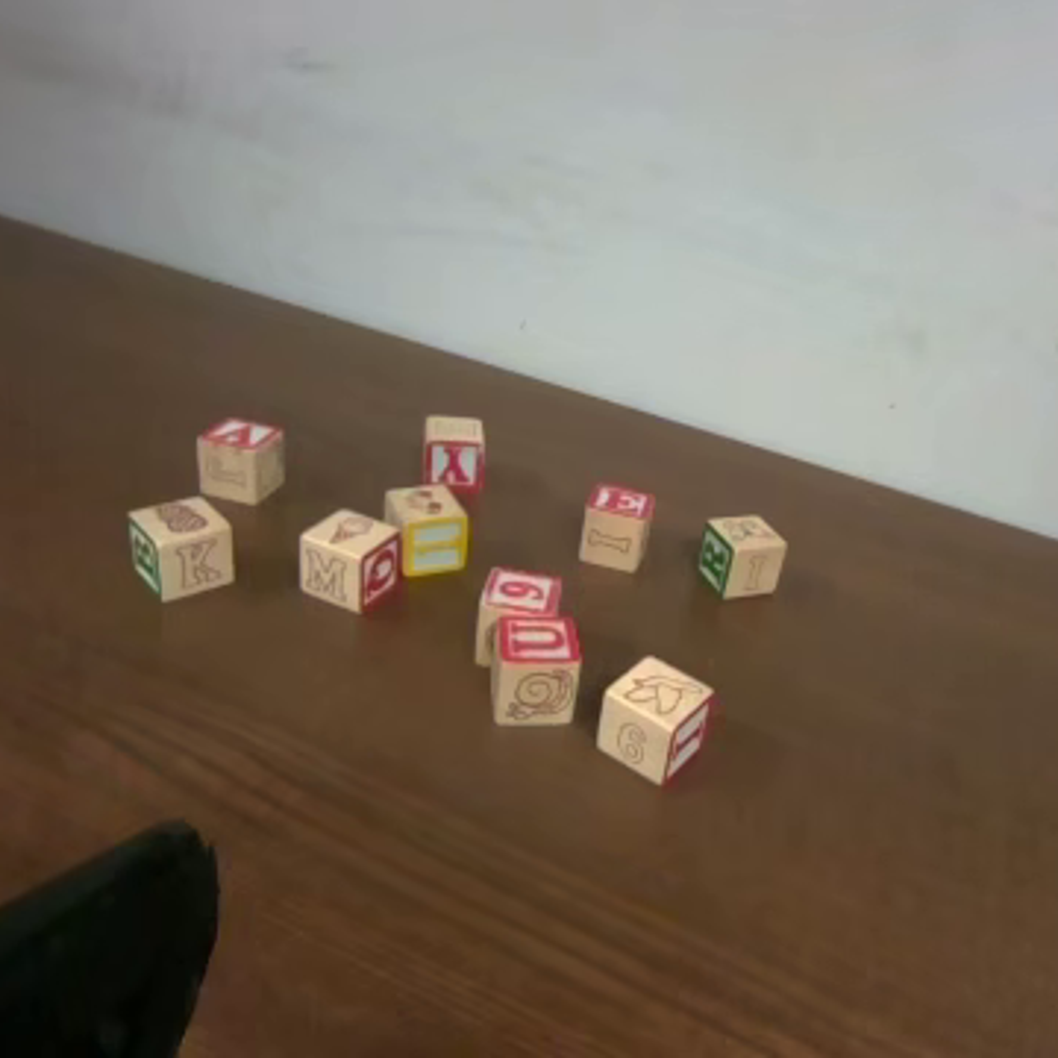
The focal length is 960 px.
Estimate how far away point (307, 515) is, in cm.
47.4
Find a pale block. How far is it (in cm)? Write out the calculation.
Pixel: (180, 530)
Edge pixels: (132, 560), (229, 536)
Apparent size = sqrt((229 - 132)^2 + (560 - 536)^2) = 100 px
Real size ≈ 4.1 cm
Depth = focal length * real size / apparent size = 960 * 4.1 / 100 = 39.4 cm
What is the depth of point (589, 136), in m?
0.611
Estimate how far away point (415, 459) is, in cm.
55.0
